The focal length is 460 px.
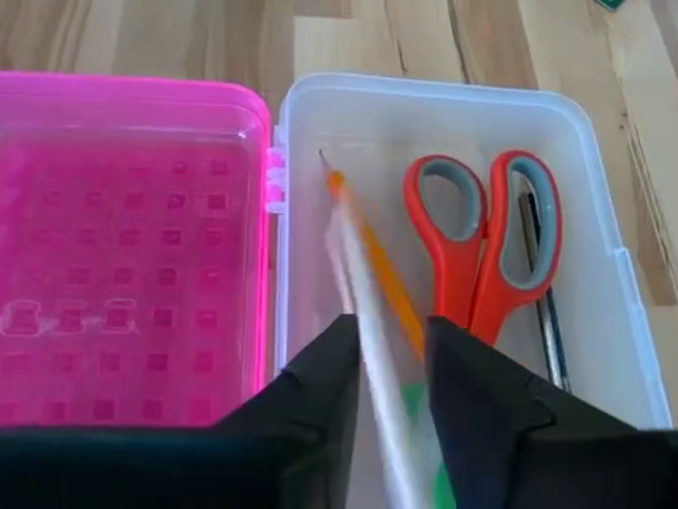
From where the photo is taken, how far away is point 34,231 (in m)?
0.192

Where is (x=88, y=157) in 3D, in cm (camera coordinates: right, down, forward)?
(-11.0, -4.3, 20.5)

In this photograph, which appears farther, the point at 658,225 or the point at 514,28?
the point at 514,28

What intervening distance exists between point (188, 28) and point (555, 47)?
0.203m

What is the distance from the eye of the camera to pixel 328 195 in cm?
20.9

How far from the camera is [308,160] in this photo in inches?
8.48

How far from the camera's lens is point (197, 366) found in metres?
0.177

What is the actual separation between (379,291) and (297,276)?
0.036 metres

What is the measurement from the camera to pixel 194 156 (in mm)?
210

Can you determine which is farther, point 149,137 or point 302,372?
point 149,137

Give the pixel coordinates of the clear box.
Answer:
(609, 283)

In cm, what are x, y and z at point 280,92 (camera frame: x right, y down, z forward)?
(-2.9, -8.1, 23.0)

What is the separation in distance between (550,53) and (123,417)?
0.278 m

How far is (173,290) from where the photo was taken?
0.614ft

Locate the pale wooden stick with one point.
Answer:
(376,340)

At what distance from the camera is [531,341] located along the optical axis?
0.192 meters

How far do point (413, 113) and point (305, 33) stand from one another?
0.087 m

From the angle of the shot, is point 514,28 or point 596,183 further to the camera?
point 514,28

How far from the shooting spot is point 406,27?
25.3 cm
